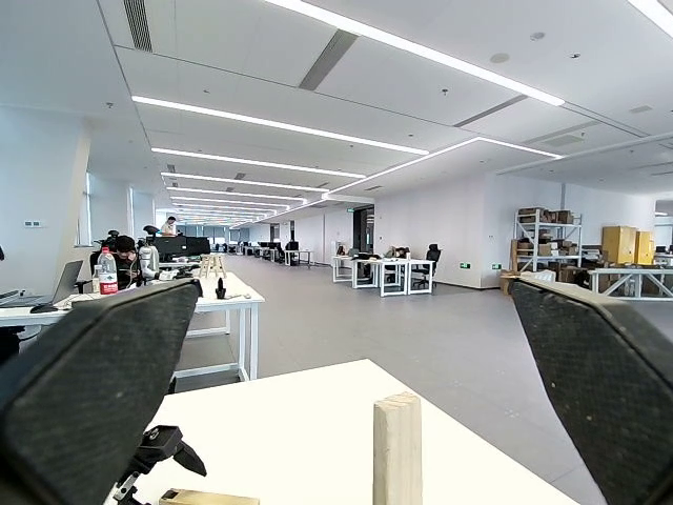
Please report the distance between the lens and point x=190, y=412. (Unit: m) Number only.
0.669
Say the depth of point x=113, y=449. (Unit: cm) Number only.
6.3
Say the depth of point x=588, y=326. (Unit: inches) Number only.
2.6
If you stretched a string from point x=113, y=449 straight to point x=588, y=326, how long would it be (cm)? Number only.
9.9
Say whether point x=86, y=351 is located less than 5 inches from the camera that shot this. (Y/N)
Y
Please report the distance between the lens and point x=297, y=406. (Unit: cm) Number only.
69.6
